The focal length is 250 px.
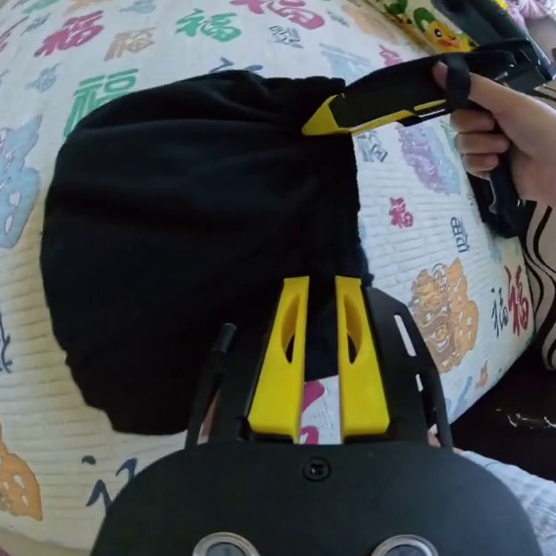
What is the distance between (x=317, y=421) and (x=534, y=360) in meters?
0.854

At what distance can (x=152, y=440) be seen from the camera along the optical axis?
220mm

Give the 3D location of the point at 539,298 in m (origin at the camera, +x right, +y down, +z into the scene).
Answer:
(0.890, 0.080, 0.543)

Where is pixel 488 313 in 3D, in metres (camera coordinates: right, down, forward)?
(0.497, 0.088, 0.450)

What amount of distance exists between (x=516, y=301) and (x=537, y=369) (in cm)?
27.7

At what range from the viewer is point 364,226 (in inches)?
13.84

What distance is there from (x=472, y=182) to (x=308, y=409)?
66.7 cm

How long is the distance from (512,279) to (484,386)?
361 millimetres

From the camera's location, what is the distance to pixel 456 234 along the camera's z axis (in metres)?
0.438

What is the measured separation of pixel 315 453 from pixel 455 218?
0.574m

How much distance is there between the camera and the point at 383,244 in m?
0.358

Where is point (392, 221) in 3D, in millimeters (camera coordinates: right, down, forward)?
(185, -93, 372)

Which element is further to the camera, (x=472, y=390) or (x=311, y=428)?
(x=472, y=390)

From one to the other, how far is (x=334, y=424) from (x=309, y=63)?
602 mm

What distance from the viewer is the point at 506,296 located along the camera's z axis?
1.643 feet

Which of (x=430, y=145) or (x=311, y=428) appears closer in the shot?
(x=311, y=428)

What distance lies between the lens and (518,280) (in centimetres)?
55.2

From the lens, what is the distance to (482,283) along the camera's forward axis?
0.455 m

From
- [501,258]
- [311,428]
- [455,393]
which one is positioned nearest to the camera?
[311,428]

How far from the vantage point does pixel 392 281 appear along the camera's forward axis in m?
0.354

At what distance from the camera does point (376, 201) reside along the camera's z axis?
36.7cm

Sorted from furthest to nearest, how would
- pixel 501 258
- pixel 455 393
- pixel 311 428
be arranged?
pixel 501 258 > pixel 455 393 > pixel 311 428
